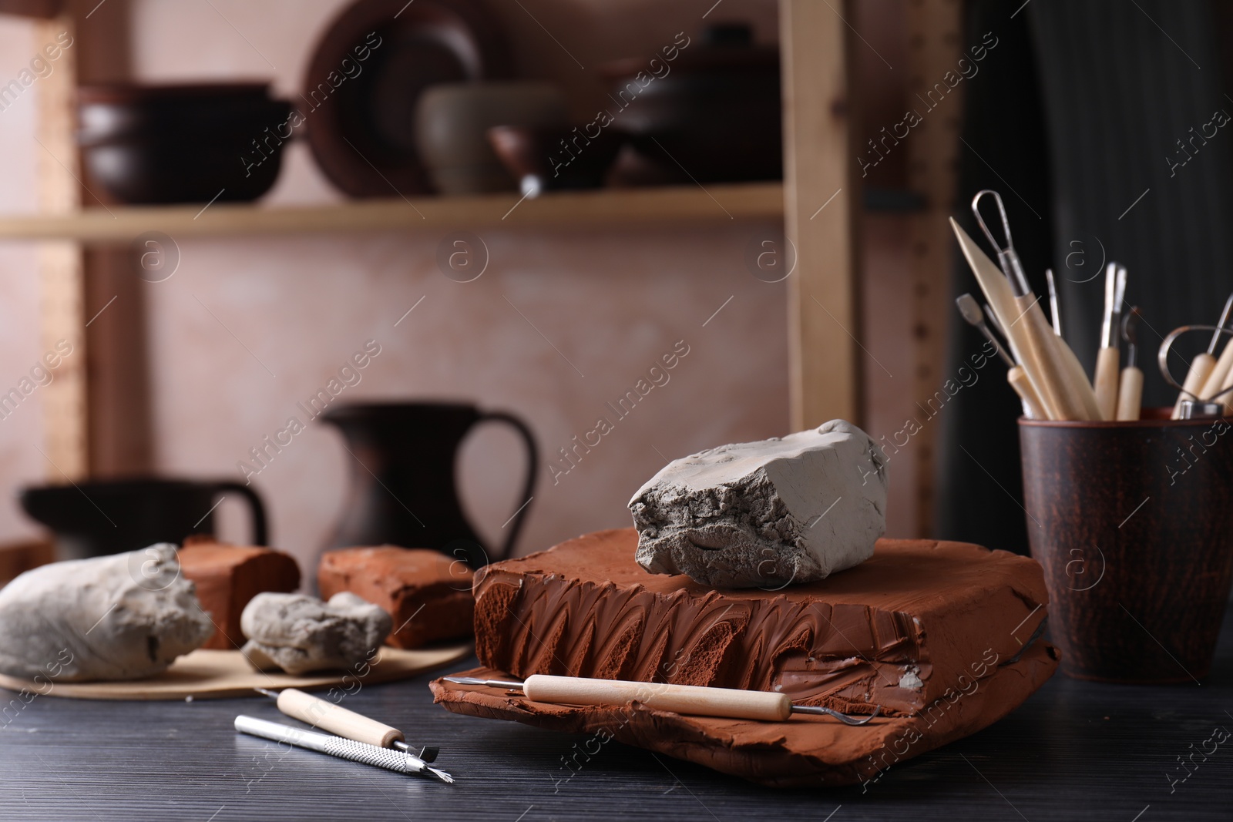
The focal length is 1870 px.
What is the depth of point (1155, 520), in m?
0.874
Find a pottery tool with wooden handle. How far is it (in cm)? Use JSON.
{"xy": [663, 696], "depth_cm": 78.8}
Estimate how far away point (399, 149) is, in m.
1.396
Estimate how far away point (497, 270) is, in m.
1.433
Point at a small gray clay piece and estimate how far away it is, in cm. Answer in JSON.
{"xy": [764, 509], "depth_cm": 80.5}
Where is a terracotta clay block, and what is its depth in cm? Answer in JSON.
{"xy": [767, 642], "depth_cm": 80.1}
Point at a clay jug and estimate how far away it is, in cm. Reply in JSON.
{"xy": [417, 478], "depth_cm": 117.5}
